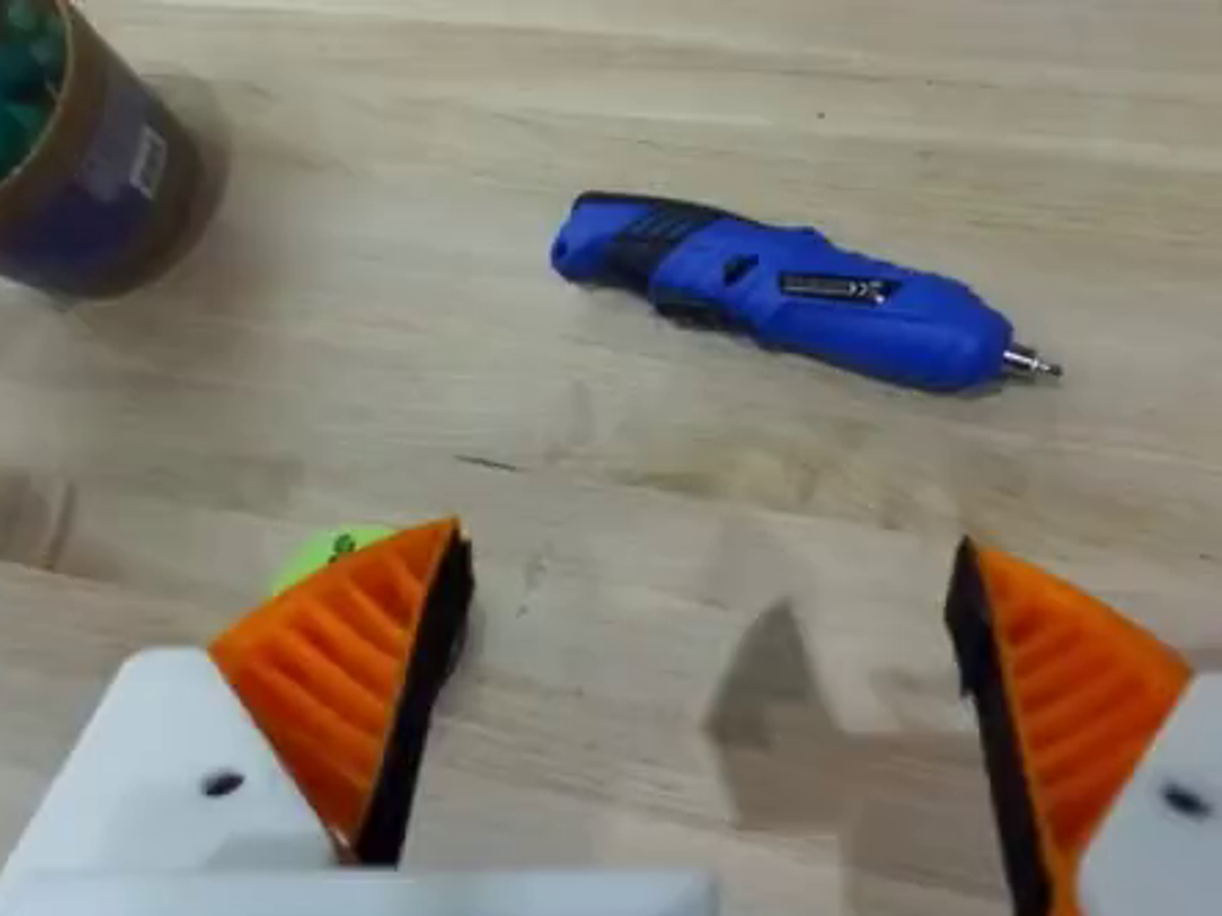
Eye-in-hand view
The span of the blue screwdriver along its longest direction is 23 cm.
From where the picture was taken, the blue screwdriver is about 43 cm away.
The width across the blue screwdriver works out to 5 cm.
